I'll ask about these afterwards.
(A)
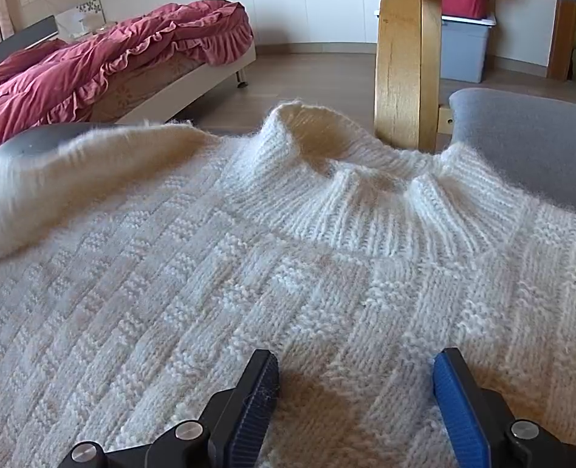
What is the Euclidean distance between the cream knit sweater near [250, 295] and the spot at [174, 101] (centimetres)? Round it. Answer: Close to 153 centimeters.
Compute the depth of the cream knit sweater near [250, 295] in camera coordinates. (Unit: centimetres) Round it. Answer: 16 centimeters or so.
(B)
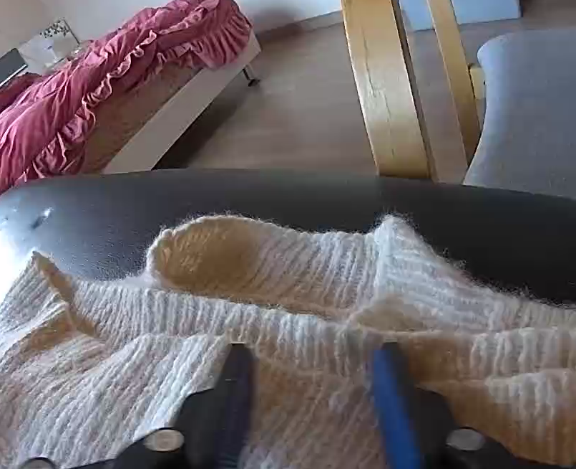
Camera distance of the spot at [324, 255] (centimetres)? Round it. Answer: I'd estimate 19 centimeters.
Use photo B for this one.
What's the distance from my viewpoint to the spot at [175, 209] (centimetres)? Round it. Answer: About 31 centimeters.
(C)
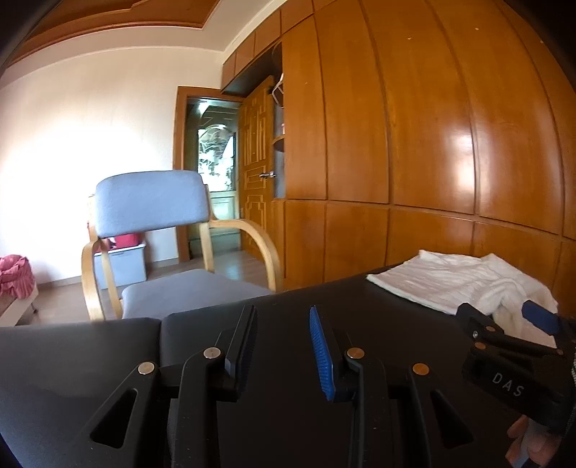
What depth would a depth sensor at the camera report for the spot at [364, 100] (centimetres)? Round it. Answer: I'd estimate 88 centimeters.
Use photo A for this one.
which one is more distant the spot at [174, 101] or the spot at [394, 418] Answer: The spot at [174, 101], by depth.
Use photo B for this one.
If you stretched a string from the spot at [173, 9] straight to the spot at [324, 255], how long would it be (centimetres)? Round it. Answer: They're about 180 centimeters apart.
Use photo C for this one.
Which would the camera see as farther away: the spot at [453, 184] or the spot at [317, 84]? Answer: Looks like the spot at [317, 84].
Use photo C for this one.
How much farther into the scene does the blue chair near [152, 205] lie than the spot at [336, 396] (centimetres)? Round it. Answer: By about 63 centimeters.
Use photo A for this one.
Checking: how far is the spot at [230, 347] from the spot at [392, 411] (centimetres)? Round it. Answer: It's about 7 centimeters.
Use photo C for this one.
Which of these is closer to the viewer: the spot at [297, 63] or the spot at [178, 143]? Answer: The spot at [297, 63], it seems.
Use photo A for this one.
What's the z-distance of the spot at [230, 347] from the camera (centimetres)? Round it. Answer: I'd estimate 14 centimeters.
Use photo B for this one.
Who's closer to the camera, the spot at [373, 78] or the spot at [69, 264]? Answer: It looks like the spot at [373, 78] is nearer.
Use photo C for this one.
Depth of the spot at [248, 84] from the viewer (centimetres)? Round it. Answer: It's 202 centimeters away.
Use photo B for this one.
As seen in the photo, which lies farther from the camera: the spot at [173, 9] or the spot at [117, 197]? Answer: The spot at [173, 9] is the farther one.
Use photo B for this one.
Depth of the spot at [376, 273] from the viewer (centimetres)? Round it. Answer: Maybe 17 centimeters.
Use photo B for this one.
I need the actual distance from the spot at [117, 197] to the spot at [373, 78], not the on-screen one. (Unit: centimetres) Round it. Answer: ~25 centimeters
